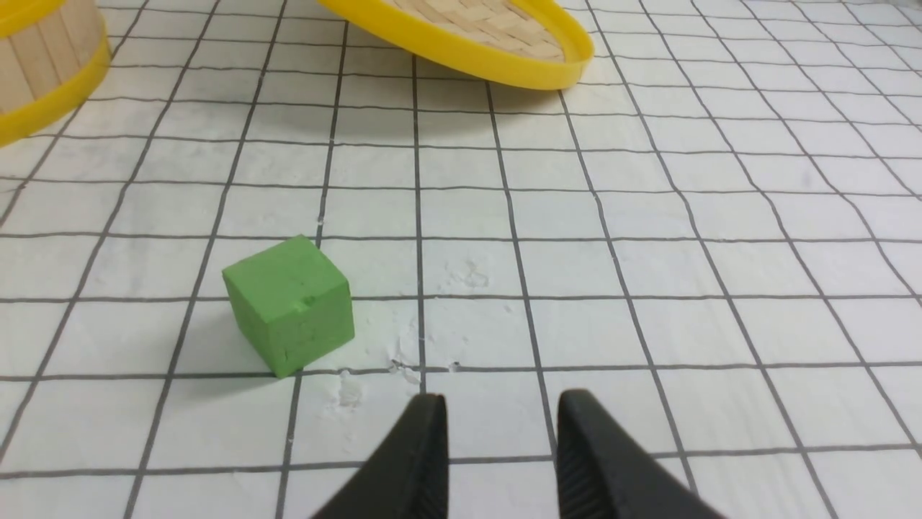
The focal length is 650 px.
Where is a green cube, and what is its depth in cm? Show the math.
Pixel: (286, 283)
Edge pixels: (263, 251), (322, 355)
Size in pixels = sqrt((322 - 263)^2 + (355 - 251)^2) = 120 px
Real size ≈ 4.6 cm
Depth = focal length * real size / size in pixels = 650 * 4.6 / 120 = 24.9 cm
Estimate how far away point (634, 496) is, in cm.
8.0
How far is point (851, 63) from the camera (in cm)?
48.6
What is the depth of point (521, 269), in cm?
30.4
